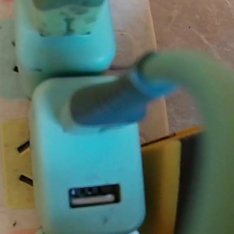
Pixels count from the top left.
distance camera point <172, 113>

That's 16.2cm.

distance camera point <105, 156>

That's 7.5cm.

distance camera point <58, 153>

That's 7.2cm.

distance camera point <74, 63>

That's 7.7cm.

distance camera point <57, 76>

That's 7.8cm.

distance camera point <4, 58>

That's 11.6cm.

